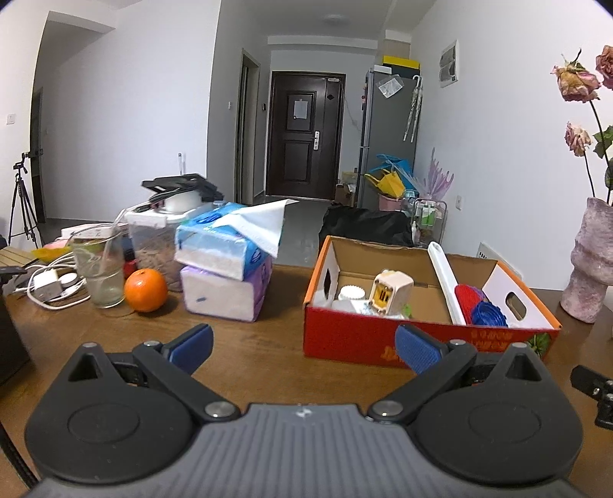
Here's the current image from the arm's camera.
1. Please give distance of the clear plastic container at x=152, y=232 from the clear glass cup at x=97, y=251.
88 millimeters
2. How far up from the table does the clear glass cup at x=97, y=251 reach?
103 millimeters
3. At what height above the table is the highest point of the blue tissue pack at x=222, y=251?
124 millimeters
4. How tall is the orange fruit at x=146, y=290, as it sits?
55 millimeters
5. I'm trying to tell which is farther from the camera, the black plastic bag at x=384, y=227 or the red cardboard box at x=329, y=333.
the black plastic bag
